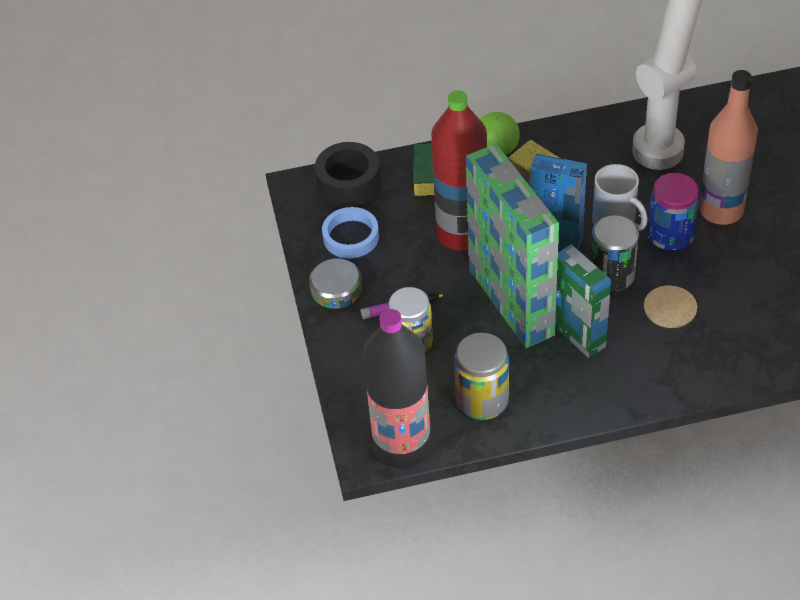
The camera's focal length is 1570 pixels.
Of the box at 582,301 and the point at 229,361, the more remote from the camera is the point at 229,361.
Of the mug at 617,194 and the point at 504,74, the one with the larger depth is the point at 504,74.
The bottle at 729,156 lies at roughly 252 centimetres from the camera.
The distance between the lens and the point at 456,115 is 243 centimetres.
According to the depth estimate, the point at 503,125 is 272 centimetres from the camera.
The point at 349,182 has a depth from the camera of 268 centimetres.
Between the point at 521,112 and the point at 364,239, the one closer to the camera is the point at 364,239.
